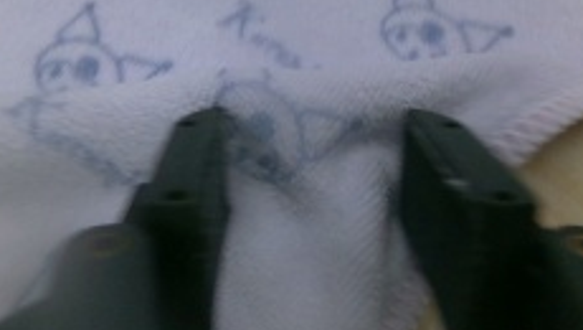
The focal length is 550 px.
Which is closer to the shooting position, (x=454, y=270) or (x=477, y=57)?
(x=454, y=270)

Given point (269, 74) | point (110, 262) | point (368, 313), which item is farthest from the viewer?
point (269, 74)

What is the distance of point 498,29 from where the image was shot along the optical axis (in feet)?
0.423

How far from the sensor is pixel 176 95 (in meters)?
0.118

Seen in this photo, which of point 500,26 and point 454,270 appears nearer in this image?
point 454,270

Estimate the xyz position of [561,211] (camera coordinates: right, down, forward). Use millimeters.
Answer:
(61, 10, 129)

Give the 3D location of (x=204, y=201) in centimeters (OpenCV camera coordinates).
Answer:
(-1.3, 0.5, 8.0)

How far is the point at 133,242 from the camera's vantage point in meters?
0.074

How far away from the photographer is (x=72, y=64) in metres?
0.129

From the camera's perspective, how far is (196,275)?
79 mm

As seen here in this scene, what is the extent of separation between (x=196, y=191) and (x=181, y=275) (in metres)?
0.012

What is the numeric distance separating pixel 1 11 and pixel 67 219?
62 millimetres

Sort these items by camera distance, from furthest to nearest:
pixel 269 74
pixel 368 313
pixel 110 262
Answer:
1. pixel 269 74
2. pixel 368 313
3. pixel 110 262

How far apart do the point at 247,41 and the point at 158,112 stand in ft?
0.095

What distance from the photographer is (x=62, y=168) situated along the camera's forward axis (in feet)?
0.376

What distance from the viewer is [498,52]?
0.122 metres

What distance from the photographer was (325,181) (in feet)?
0.367

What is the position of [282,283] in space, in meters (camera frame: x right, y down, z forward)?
(-0.002, 0.021, 0.102)

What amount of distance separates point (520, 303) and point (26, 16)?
0.423 ft

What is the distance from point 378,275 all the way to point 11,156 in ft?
0.254

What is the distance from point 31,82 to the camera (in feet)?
0.420

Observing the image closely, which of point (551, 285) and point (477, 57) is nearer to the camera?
point (551, 285)

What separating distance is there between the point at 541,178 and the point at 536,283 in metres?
0.049
